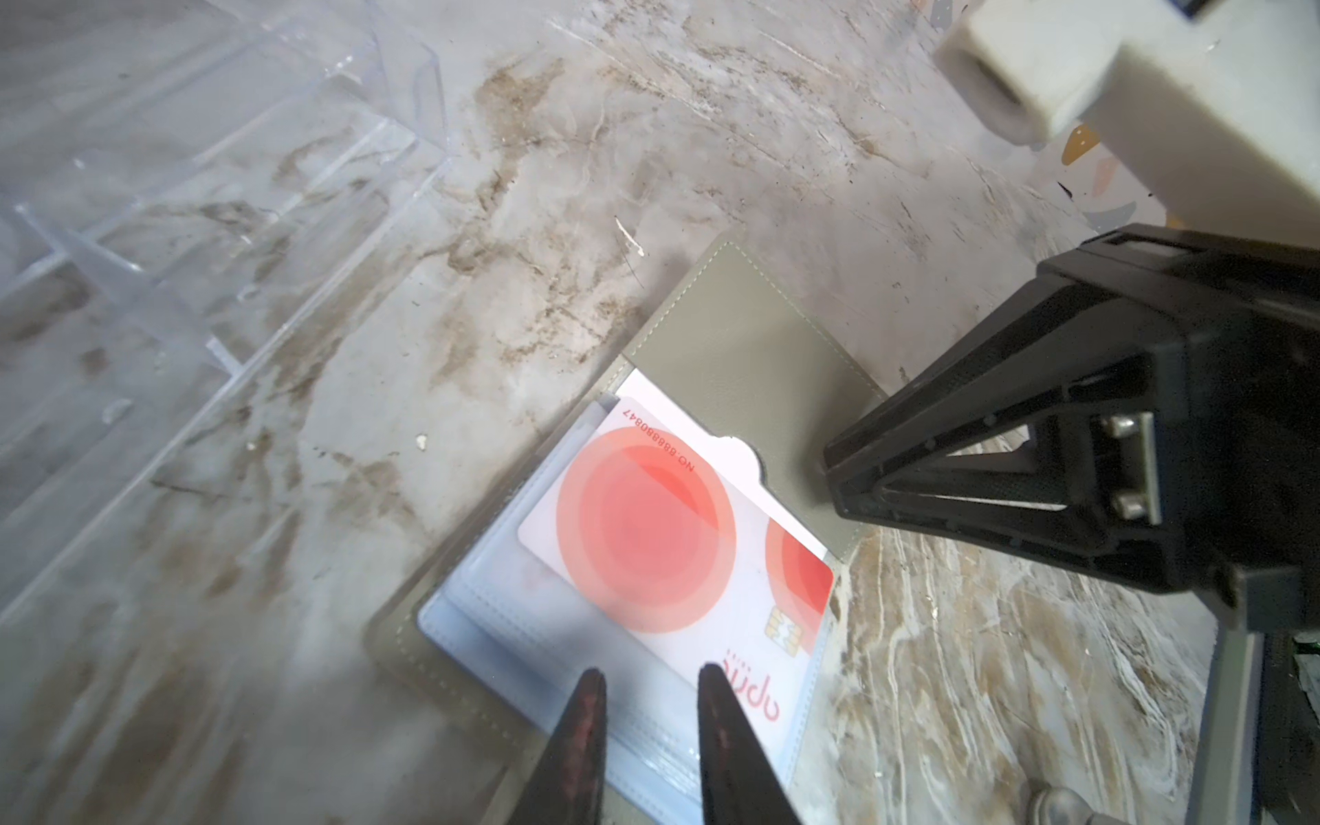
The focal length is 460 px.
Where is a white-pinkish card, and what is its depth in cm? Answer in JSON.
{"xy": [643, 528], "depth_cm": 12.9}
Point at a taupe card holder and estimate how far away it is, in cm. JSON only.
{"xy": [735, 353], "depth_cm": 16.3}
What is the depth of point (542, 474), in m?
0.12
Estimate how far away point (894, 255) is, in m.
0.27
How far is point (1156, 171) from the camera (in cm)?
10.0
